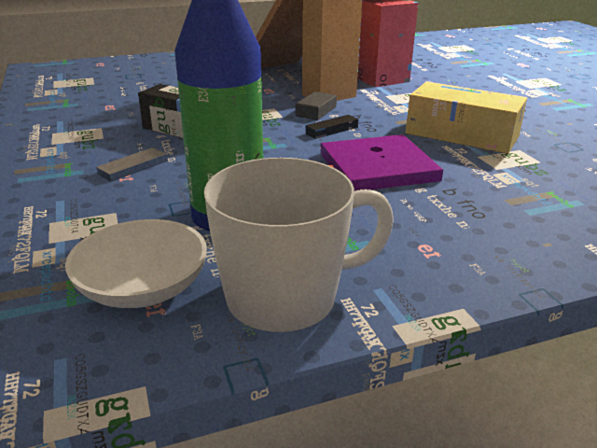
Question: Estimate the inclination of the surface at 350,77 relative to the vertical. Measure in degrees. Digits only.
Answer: 0

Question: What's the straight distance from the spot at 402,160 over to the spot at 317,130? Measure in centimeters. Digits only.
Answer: 11.3

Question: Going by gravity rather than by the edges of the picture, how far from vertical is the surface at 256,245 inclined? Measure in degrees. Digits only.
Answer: 4

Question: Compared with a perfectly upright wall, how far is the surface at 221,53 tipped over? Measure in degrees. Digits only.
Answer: 24

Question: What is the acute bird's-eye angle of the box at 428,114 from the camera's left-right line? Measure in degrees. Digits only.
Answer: 29

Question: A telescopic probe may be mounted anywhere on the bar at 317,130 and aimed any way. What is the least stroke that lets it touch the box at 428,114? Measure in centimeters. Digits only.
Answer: 5.3

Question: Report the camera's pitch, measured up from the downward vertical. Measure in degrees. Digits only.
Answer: 59

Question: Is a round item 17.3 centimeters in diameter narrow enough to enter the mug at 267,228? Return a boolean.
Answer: False

